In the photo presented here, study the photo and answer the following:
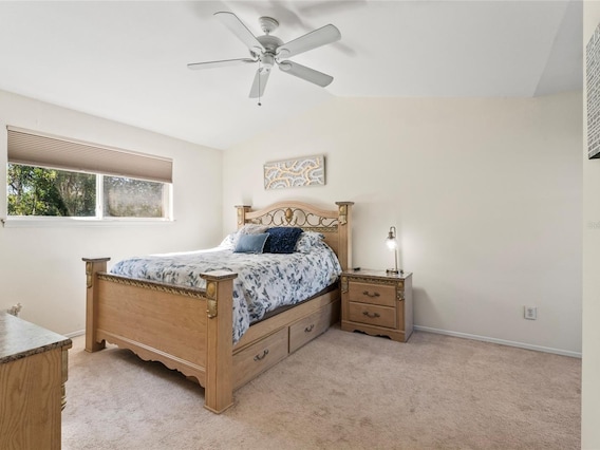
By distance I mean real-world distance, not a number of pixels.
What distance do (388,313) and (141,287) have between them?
2.35m

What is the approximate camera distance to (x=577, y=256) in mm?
2949

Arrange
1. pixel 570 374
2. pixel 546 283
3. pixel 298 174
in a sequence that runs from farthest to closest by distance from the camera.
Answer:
pixel 298 174 → pixel 546 283 → pixel 570 374

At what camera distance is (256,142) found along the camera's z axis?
481 centimetres

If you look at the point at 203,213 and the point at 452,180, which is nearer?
the point at 452,180

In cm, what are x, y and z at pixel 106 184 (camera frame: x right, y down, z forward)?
(-227, -48, 362)

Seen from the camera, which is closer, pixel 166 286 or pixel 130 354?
pixel 166 286

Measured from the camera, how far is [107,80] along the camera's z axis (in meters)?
2.86

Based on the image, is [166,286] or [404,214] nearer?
[166,286]

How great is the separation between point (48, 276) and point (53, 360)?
276cm

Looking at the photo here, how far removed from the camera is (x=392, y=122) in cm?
375

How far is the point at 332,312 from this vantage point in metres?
3.69

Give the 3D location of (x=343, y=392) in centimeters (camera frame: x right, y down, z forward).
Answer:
(31, 118, 225)

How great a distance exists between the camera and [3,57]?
238cm

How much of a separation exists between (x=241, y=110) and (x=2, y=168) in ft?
8.15

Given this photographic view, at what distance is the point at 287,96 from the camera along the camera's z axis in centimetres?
389

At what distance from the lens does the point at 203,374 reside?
2.09 m

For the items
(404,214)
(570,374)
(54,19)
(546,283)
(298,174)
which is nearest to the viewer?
(54,19)

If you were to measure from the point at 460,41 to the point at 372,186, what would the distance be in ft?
5.89

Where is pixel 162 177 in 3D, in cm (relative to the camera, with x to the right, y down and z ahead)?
(-185, -63, 417)

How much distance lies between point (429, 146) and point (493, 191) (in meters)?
0.80

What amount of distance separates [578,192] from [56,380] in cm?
385

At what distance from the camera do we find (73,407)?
1988 mm
